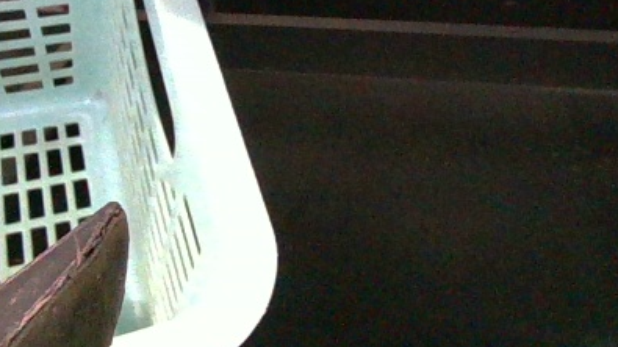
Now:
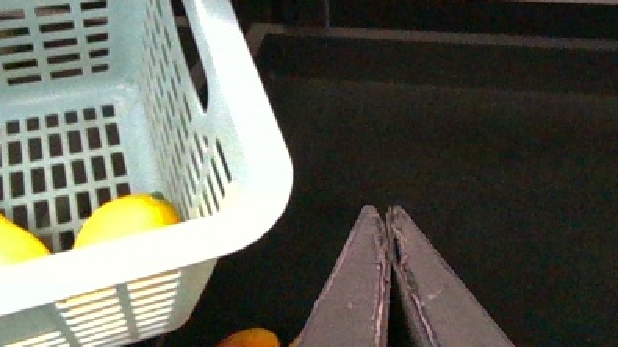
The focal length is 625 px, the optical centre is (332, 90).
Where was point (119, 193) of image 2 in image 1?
[82, 229]
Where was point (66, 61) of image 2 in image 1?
[22, 74]
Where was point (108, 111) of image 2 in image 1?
[72, 131]
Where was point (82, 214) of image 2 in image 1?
[36, 255]
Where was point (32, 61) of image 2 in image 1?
out of view
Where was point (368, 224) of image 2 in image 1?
on the gripper
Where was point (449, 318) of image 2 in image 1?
on the gripper
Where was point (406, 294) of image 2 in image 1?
on the gripper
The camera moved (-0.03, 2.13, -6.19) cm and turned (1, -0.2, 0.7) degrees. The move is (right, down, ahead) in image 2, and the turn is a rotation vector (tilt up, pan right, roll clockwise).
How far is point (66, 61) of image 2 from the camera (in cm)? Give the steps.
Same point in image 1: (22, 74)
Lens distortion: small
Corrected for the turn = (22, 74) rotated by (-1, 0.2, -0.7) degrees = (25, 89)
Parallax in x = 25 - 66 = -41 px
Pixels from centre = 25 - 332 = -307 px
Depth = (focal length * move right - pixels from centre * move ahead) / parallax = (625 * (-0.03) - (-307) * (-6.19)) / (-41) = (-18.75 - 1900.33) / (-41) = -1919.08 / (-41) = 46.8 cm
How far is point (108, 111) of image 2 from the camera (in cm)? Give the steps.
Same point in image 1: (72, 131)
Lens distortion: small
Corrected for the turn = (72, 131) rotated by (-1, 0.2, -0.7) degrees = (75, 145)
Parallax in y = 145 - 111 = 34 px
Pixels from centre = 145 - 90 = 55 px
Depth = (focal length * move down - pixels from centre * move ahead) / parallax = (625 * 2.13 - 55 * (-6.19)) / 34 = (1331.25 - (-340.45)) / 34 = 1671.7 / 34 = 49.2 cm
